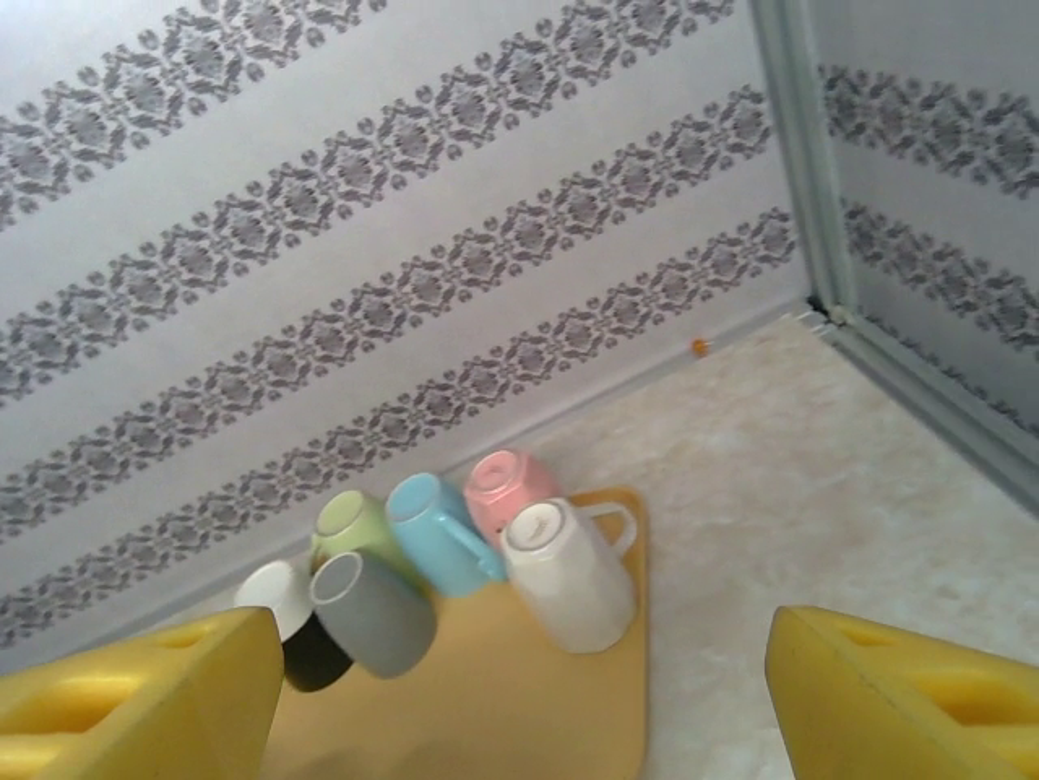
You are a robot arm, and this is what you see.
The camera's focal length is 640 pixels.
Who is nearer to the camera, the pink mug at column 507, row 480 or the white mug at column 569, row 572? The white mug, by the look of it.
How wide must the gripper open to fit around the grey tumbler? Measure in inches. Best guess: 2.8 inches.
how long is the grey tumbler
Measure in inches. 4.7 inches.
